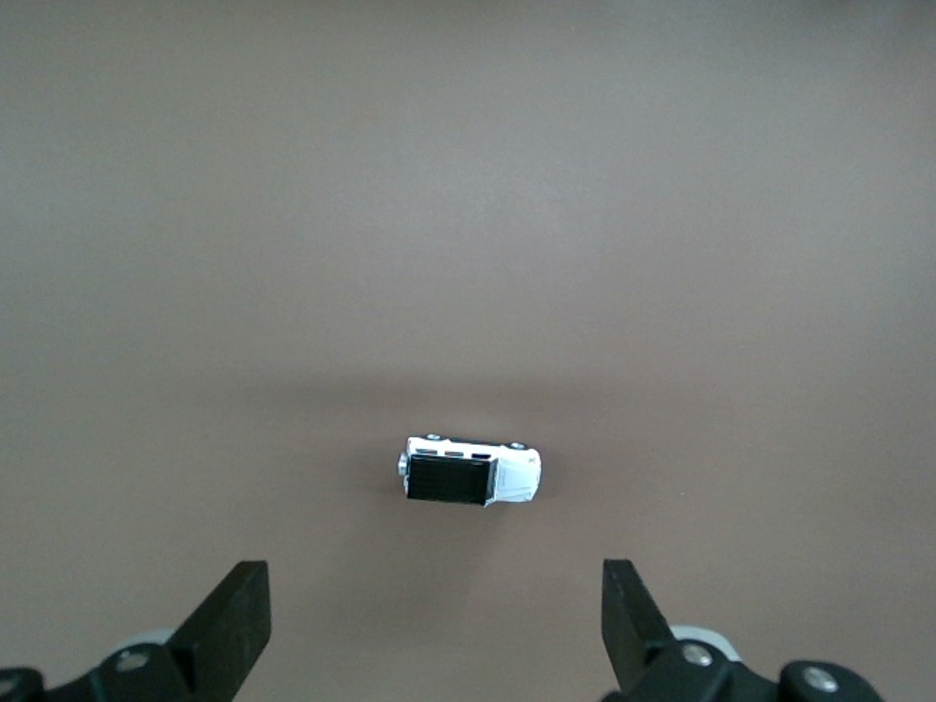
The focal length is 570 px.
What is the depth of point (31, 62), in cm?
49.1
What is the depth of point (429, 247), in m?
0.519
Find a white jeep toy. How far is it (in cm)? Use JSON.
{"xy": [443, 468], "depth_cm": 49.8}
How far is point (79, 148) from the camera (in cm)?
50.1
